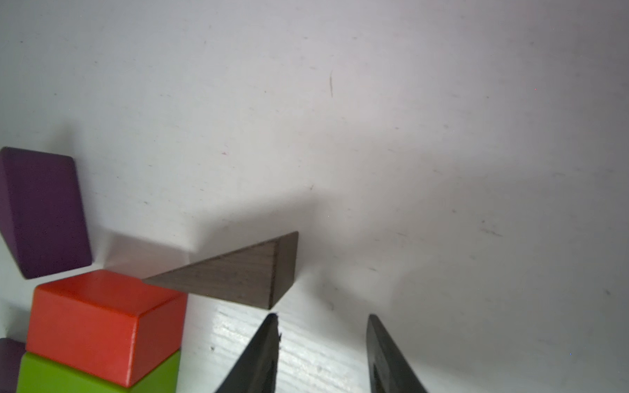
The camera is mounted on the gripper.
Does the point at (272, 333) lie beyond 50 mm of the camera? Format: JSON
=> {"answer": true}
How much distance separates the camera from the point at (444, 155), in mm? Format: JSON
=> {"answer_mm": 106}
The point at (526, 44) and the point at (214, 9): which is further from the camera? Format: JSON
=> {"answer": "point at (214, 9)"}
